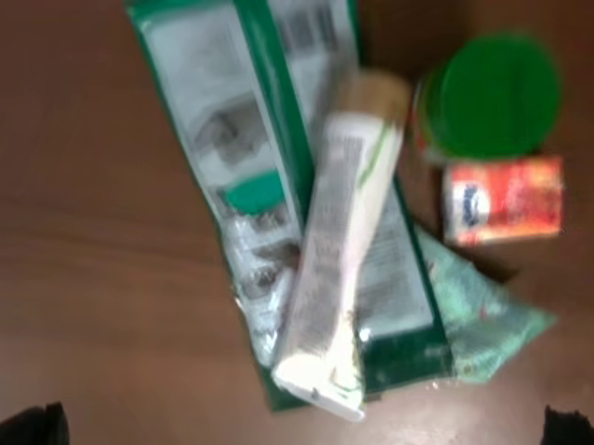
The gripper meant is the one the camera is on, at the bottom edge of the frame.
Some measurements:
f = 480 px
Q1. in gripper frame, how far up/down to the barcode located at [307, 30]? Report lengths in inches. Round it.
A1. 3 in up

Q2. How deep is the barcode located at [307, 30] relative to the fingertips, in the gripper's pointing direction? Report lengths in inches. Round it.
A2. About 10 in

